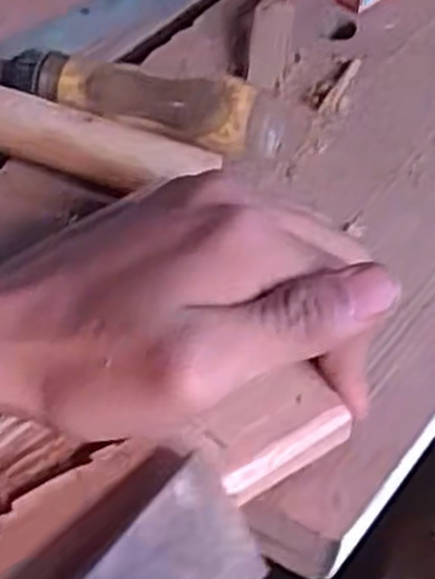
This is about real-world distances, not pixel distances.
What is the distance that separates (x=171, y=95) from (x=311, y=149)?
0.222 ft

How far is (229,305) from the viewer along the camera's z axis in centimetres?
25.4

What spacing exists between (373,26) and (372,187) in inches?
4.43

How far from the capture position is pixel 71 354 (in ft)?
0.835

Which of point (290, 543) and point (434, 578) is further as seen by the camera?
point (434, 578)

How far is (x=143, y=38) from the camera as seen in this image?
0.459 metres

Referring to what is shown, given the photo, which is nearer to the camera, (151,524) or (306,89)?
(151,524)

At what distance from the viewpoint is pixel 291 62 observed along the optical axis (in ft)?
1.407

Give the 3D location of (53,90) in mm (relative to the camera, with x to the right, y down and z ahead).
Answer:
(-73, -88, 400)

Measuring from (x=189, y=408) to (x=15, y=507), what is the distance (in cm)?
7.3

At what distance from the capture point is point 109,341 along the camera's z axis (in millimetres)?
249

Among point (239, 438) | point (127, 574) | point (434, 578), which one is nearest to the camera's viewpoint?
point (127, 574)

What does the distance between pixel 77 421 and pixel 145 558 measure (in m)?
0.044

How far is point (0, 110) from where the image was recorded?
38.5 centimetres

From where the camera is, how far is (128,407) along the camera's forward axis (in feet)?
0.819

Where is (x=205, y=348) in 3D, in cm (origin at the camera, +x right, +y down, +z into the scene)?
(-0.3, 1.5, 24.0)

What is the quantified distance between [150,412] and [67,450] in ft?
0.205

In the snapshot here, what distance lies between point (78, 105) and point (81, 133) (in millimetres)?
19

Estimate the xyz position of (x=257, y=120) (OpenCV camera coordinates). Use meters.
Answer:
(0.016, -0.069, 0.366)

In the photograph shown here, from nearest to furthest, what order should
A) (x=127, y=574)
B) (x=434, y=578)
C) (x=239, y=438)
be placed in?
(x=127, y=574) → (x=239, y=438) → (x=434, y=578)

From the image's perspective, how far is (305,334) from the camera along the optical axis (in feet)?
0.826

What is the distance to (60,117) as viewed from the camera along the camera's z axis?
0.386 m

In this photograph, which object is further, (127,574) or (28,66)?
(28,66)
